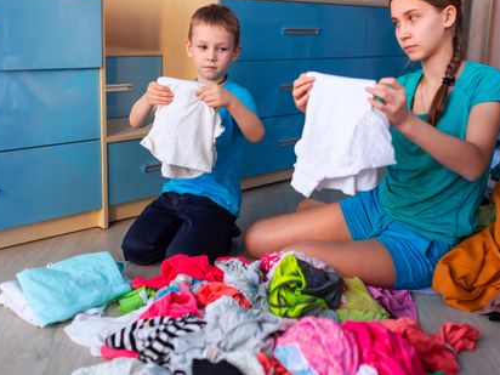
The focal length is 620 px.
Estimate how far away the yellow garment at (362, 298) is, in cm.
139.2
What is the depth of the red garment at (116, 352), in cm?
121.9
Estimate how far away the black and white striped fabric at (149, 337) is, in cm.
120.3
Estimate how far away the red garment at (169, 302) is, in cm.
132.7
